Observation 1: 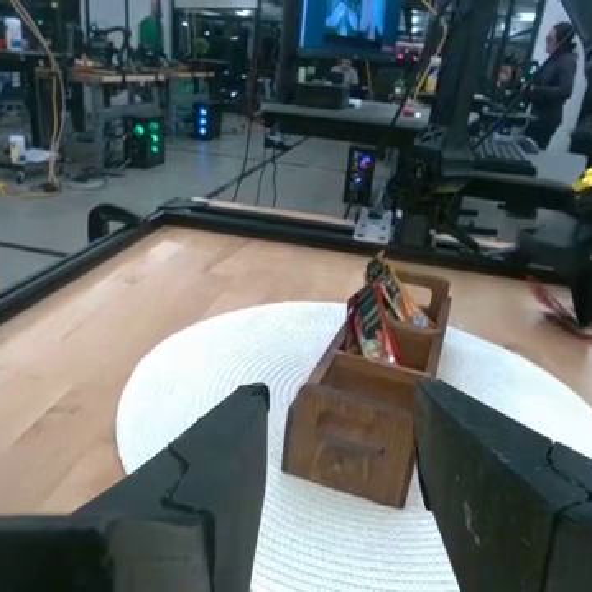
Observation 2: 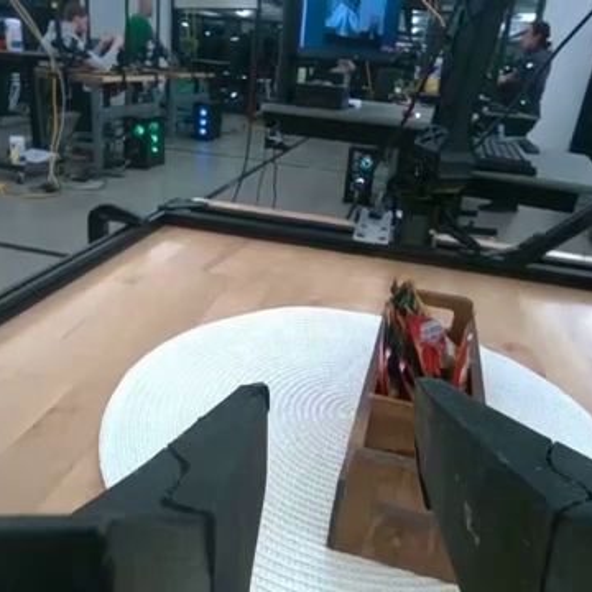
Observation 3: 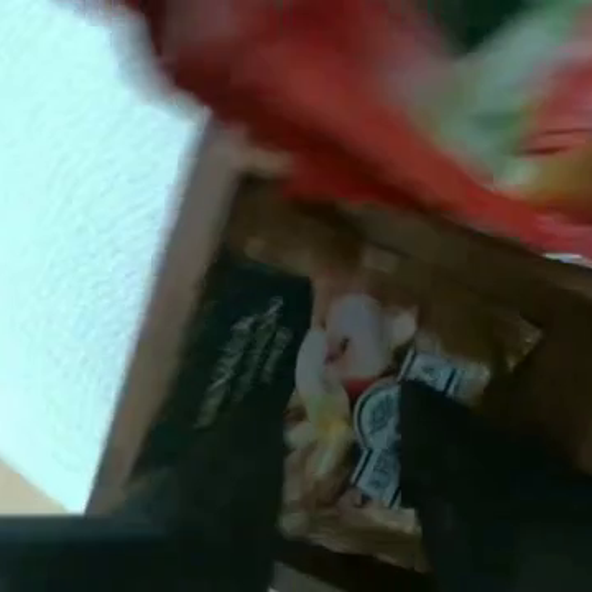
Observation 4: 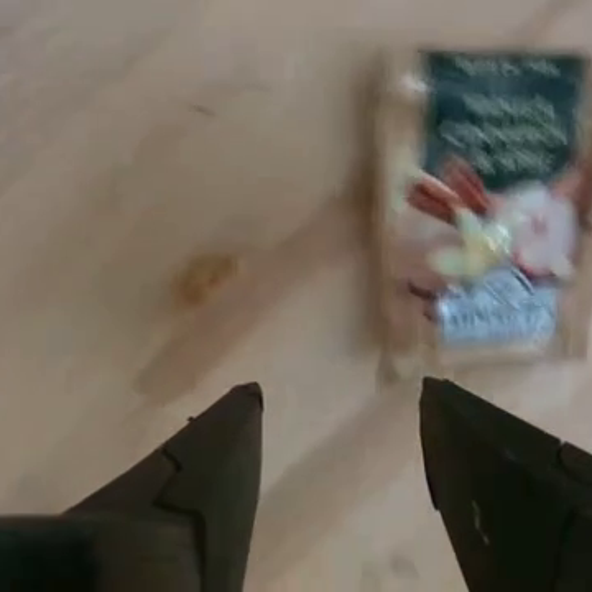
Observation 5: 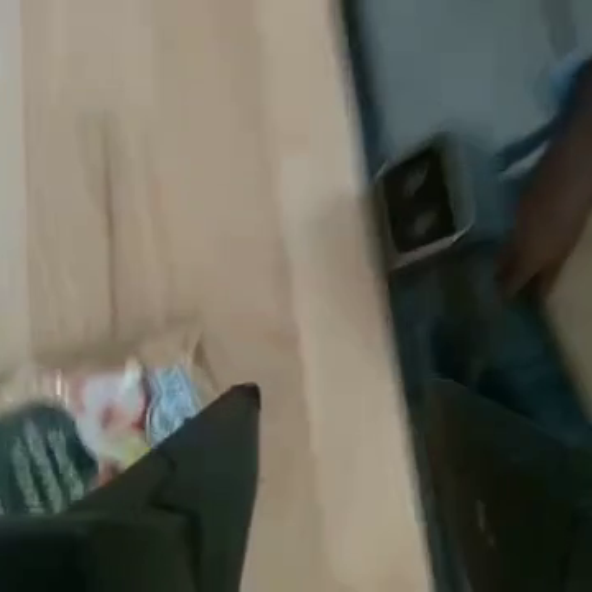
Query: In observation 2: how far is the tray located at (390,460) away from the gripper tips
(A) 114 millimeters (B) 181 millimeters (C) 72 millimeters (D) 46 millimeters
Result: (B) 181 millimeters
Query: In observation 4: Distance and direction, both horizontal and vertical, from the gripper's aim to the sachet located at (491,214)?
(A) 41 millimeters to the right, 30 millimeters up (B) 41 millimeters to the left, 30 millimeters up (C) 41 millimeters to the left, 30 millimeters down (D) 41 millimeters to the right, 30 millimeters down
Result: (A) 41 millimeters to the right, 30 millimeters up
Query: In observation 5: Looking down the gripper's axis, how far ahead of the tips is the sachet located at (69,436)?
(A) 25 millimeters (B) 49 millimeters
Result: (B) 49 millimeters
